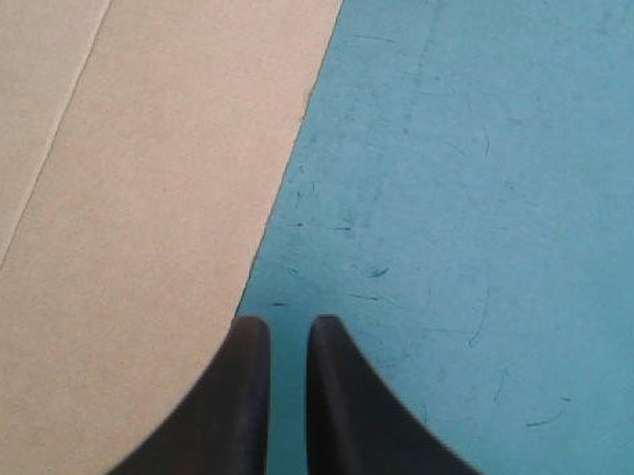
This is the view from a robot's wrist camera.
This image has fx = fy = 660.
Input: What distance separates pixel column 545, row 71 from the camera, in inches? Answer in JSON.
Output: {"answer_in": 12}
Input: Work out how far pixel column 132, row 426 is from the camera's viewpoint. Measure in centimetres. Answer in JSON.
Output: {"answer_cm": 26}
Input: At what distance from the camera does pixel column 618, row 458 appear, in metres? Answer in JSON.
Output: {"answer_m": 0.28}
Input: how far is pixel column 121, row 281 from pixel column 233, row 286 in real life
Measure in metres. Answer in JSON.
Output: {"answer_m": 0.05}
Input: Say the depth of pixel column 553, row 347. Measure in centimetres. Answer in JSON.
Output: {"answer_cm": 28}
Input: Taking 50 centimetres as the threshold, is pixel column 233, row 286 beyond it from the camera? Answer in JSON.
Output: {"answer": false}
